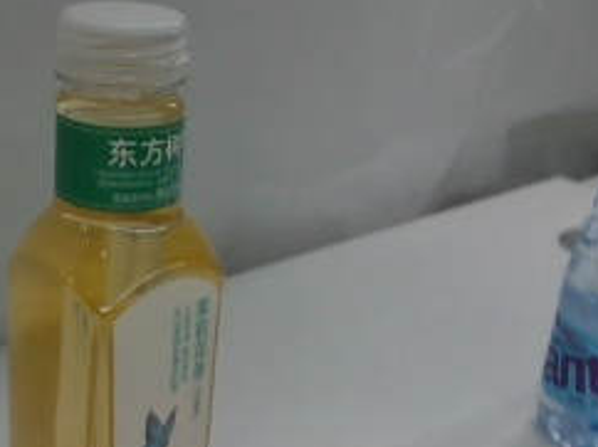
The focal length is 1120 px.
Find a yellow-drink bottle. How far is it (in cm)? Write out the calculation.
Pixel: (114, 322)
Edges: (8, 312), (218, 312)
Size in the image = 218 - 8 = 210 px
True size ≈ 6.3 cm
Distance from the camera = focal length * true size / size in the image = 1120 * 6.3 / 210 = 33.6 cm
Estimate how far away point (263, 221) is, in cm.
65.7
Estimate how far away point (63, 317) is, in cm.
31.7
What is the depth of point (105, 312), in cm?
31.0
